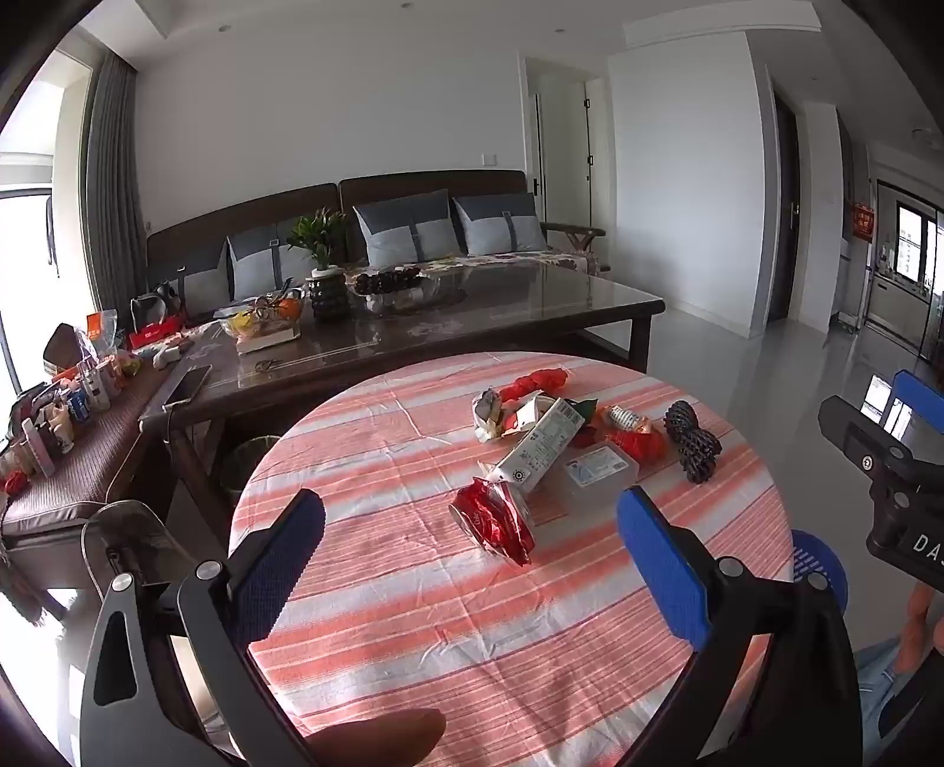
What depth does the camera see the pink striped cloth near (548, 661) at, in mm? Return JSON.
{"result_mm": 208}
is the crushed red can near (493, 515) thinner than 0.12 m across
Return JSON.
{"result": true}
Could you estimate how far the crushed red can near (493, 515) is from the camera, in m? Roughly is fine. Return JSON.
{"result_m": 0.29}
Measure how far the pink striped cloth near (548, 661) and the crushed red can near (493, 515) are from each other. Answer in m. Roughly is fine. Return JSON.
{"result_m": 0.13}
